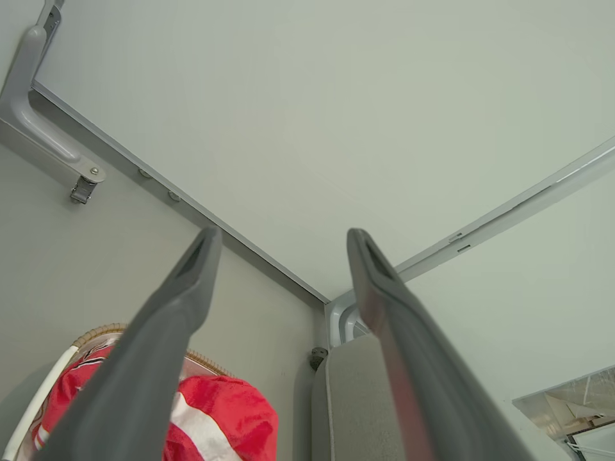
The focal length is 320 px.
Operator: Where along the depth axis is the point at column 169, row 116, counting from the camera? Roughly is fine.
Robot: approx. 61 centimeters
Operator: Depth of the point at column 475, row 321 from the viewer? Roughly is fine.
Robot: approx. 108 centimeters
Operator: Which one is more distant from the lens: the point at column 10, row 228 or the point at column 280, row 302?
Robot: the point at column 280, row 302
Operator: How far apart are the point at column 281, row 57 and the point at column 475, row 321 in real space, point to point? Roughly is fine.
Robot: approx. 100 centimeters
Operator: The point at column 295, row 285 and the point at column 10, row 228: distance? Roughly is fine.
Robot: approx. 75 centimeters
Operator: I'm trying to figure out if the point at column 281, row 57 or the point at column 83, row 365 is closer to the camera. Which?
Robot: the point at column 83, row 365
